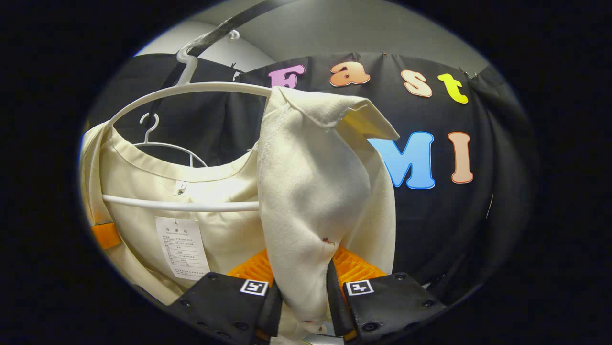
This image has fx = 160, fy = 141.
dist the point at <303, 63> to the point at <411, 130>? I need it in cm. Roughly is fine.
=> 79 cm
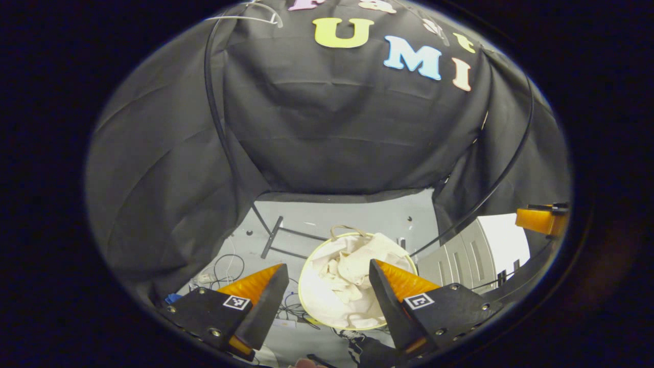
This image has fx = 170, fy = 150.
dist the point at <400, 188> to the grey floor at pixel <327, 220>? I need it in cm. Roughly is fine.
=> 66 cm
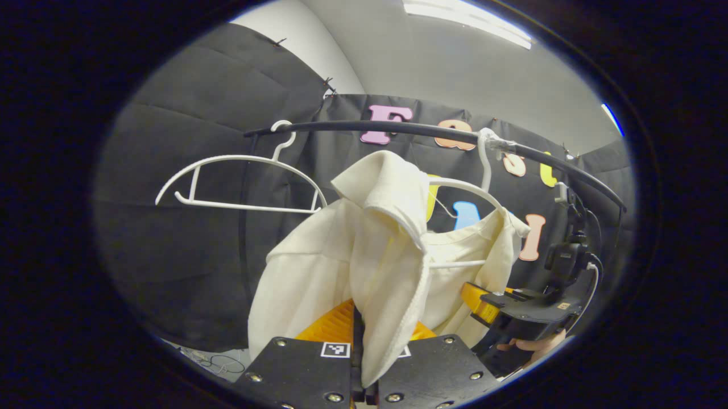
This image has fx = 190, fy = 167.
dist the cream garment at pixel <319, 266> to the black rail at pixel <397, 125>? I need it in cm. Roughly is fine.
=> 23 cm
